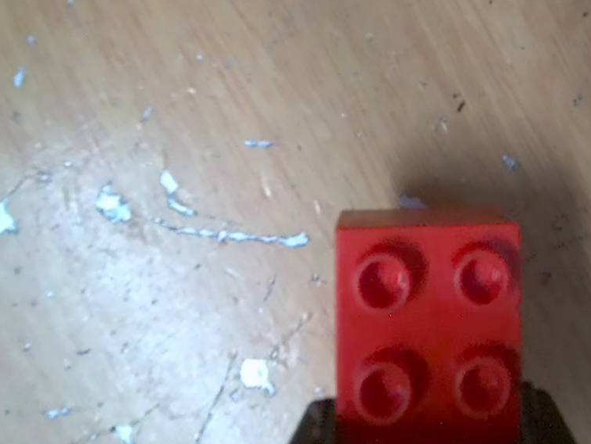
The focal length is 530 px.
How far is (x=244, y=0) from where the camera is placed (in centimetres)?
11.9

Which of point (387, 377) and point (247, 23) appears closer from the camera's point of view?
point (387, 377)

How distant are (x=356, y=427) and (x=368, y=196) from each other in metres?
0.049

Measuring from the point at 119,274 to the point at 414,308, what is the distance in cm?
7.6

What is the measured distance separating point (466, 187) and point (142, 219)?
0.075 metres

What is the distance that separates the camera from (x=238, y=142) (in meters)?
0.125

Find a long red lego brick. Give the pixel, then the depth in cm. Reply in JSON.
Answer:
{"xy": [429, 313], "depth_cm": 8.4}

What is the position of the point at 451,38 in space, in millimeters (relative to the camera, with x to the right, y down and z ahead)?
(36, -39, 113)

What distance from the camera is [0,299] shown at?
0.139 m

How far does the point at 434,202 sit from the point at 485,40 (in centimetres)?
3.7

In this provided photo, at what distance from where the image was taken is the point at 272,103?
0.122 m

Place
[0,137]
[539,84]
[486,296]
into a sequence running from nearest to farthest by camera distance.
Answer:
[486,296]
[539,84]
[0,137]

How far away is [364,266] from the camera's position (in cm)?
8.2

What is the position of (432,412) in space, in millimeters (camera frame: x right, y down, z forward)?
(23, 28, 86)

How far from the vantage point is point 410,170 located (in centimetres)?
11.9

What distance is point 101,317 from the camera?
0.136 meters

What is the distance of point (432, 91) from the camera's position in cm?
11.6

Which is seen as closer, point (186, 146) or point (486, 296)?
point (486, 296)
